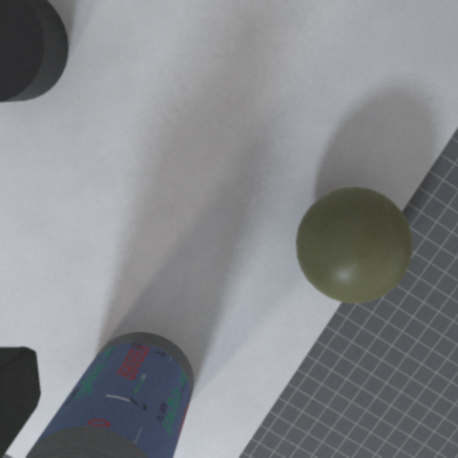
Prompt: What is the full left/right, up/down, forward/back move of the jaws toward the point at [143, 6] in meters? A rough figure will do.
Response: left: 0.07, up: 0.09, forward: 0.22

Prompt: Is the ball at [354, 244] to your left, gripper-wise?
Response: No.

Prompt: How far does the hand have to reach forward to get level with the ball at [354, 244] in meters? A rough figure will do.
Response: 0.17

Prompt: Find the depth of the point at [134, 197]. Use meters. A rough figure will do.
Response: 0.33

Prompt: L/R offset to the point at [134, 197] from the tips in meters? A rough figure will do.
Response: left: 0.08

